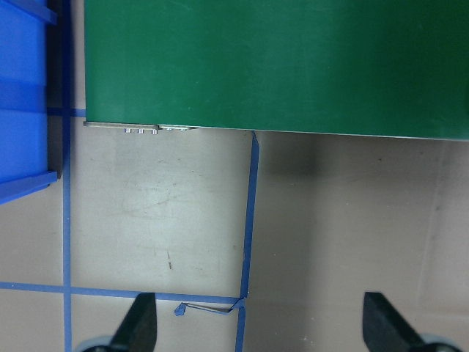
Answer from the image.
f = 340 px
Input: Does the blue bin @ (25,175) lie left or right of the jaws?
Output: left
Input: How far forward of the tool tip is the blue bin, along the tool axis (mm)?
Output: 226
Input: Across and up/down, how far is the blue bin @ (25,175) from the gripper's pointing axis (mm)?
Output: 252 to the left and 34 up
